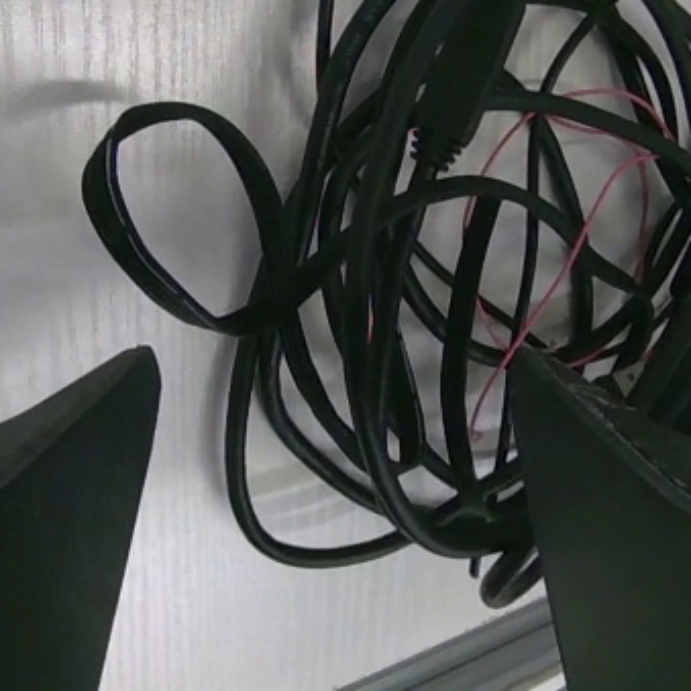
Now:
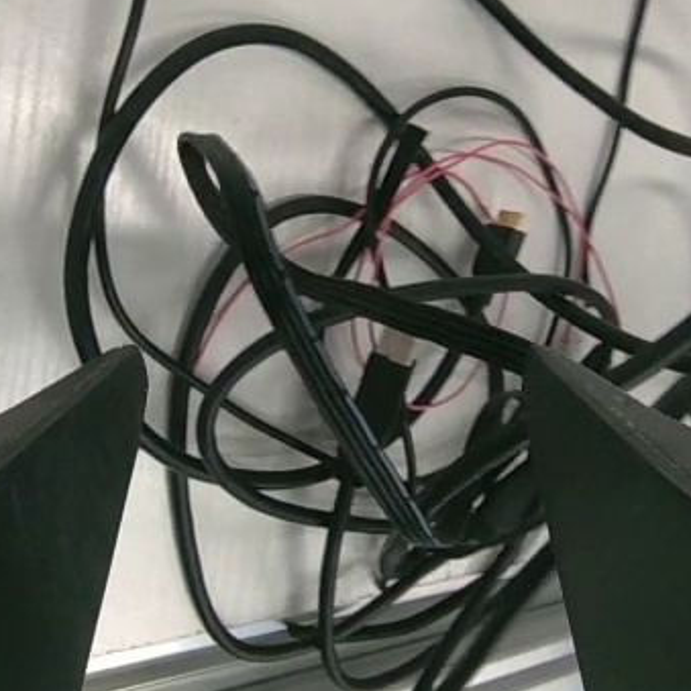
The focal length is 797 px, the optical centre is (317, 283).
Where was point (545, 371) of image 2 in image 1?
on the gripper
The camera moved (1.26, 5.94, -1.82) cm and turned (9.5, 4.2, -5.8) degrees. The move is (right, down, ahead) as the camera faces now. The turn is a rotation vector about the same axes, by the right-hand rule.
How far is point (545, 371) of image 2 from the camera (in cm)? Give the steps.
In image 1: it moves with the camera, so can't triangulate
Depth by eye ≈ 13.4 cm
